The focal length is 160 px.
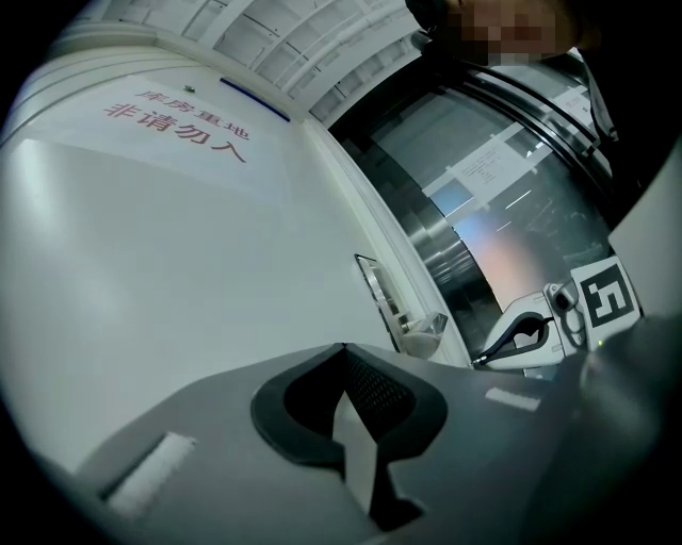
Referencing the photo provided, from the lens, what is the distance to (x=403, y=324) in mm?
215

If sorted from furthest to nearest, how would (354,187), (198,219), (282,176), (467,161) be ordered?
(467,161)
(354,187)
(282,176)
(198,219)

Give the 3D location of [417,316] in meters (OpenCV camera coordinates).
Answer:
(0.124, 0.079, 0.251)

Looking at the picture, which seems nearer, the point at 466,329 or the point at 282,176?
the point at 282,176

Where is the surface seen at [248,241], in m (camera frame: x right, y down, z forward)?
(-0.072, -0.022, 0.111)

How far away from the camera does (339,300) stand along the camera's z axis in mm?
155

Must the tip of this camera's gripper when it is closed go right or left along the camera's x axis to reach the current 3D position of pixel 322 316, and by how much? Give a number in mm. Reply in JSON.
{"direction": "left", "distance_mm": 26}

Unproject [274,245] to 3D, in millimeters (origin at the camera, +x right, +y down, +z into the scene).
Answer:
(-59, -21, 129)

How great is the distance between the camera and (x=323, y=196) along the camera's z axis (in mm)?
274

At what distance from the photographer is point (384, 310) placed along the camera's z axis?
8.19 inches

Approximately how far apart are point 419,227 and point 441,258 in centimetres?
15.4

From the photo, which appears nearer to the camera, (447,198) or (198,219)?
(198,219)

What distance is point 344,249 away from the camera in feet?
0.734

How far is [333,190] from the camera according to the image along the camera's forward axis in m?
0.341

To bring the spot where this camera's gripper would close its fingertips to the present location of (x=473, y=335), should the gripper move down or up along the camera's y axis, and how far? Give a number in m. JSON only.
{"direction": "down", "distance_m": 0.190}

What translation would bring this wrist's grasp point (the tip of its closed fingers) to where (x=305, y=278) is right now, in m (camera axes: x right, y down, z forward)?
(-0.041, -0.046, 0.027)

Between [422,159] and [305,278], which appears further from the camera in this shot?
[422,159]

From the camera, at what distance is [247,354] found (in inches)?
2.85

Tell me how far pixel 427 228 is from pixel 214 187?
2.458ft

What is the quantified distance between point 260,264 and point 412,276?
10.80 inches

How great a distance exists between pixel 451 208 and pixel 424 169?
0.264 m

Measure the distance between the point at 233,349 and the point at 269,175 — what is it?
20.2 centimetres

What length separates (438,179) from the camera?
0.651m

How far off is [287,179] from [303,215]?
7.6cm

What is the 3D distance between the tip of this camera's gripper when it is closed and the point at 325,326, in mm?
28

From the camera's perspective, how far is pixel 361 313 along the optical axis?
17.2cm

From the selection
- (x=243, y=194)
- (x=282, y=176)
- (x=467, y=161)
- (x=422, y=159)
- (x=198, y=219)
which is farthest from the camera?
(x=422, y=159)
